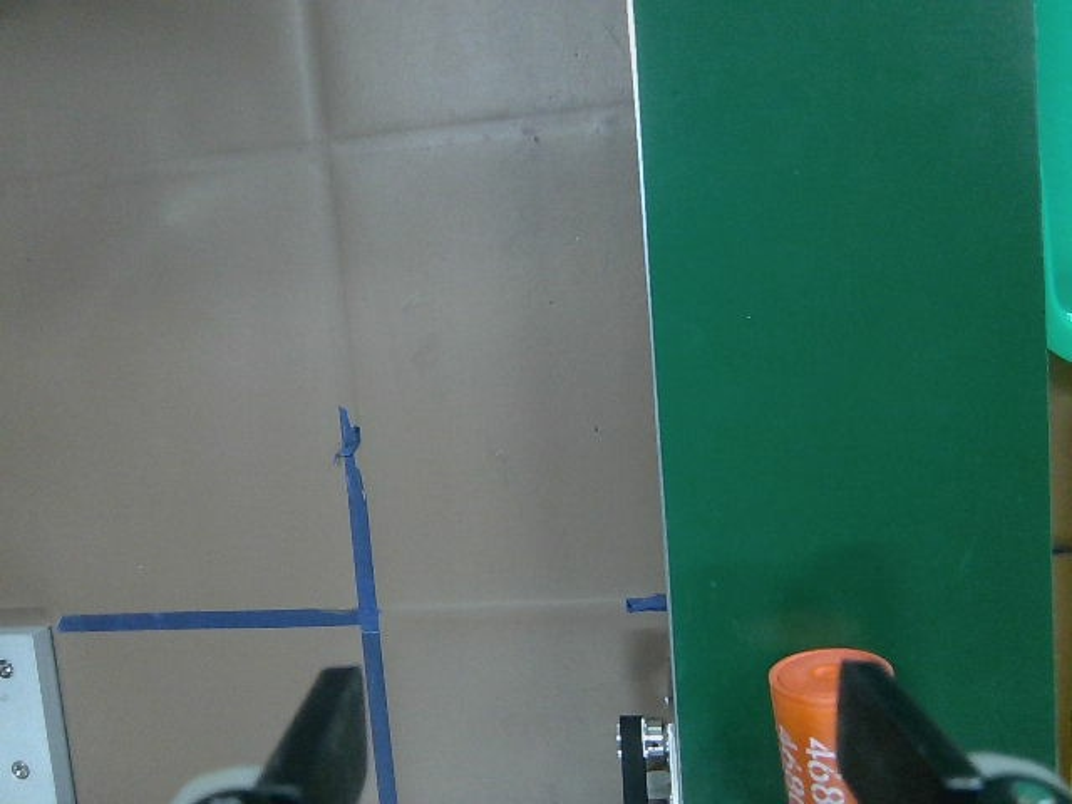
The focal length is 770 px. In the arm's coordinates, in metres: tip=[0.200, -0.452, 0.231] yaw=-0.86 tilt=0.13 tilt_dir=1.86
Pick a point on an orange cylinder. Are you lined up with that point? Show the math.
Orange cylinder: at (806, 679)
Where the gripper would land: (621, 499)
Gap right in the image ≈ 0.072 m
Gap up in the image ≈ -0.056 m
Image right, in the arm's axes = (cos(yaw), sin(yaw)) = (cos(-0.86), sin(-0.86)) = (0.652, -0.758)
Image up, in the arm's axes = (-sin(yaw), cos(yaw)) = (0.758, 0.652)
Move = gap right × image right + gap up × image up = 0.072 × (0.652, -0.758) + (-0.056) × (0.758, 0.652) = (0.004, -0.091) m
New position = tip + move = (0.200, -0.452) + (0.004, -0.091) = (0.204, -0.543) m
Distance to move = √(0.004² + (-0.091)²) = 0.091 m
Lined up (within 0.02 m)? 0.091 ≥ 0.02, so no
